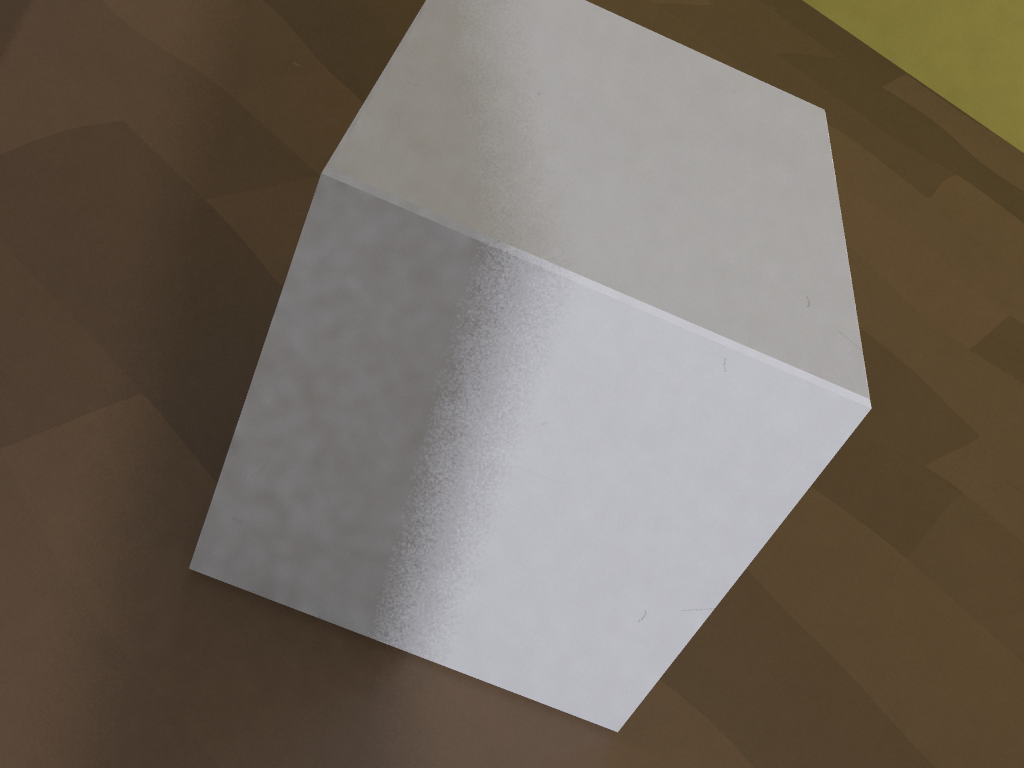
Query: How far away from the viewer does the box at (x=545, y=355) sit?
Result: 17.3 centimeters from the camera.
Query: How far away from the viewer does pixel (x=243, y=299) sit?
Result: 27.3 centimeters from the camera.
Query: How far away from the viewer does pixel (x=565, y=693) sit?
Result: 21.7 centimeters from the camera.
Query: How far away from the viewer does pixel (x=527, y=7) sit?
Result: 23.0 centimeters from the camera.
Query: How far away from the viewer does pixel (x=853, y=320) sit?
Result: 18.6 centimeters from the camera.
